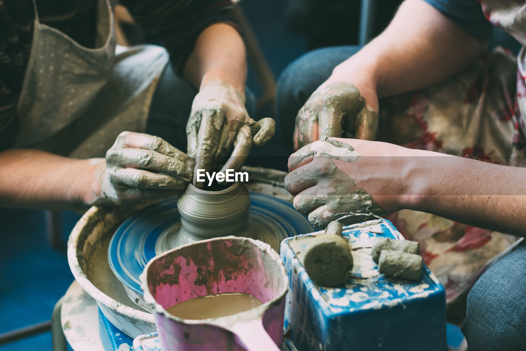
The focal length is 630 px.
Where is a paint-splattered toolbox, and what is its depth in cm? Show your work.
Location: (363, 301)
Endpoints: (290, 290), (445, 315)
Apparent size = sqrt((445 - 290)^2 + (315 - 290)^2) = 157 px
Actual size ≈ 16.0 cm
Depth = focal length * actual size / apparent size = 630 * 16.0 / 157 = 64.2 cm
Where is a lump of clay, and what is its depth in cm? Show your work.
Location: (328, 257)
Endpoints: (324, 285), (335, 221)
Apparent size = sqrt((335 - 324)^2 + (285 - 221)^2) = 65 px
Actual size ≈ 6.8 cm
Depth = focal length * actual size / apparent size = 630 * 6.8 / 65 = 65.9 cm
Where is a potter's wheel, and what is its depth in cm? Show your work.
Location: (167, 225)
Endpoints: (108, 250), (298, 212)
Apparent size = sqrt((298 - 108)^2 + (250 - 212)^2) = 194 px
Actual size ≈ 29.1 cm
Depth = focal length * actual size / apparent size = 630 * 29.1 / 194 = 94.5 cm
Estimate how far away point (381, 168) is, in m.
0.805
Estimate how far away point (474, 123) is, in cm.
103.7
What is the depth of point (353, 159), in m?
0.805
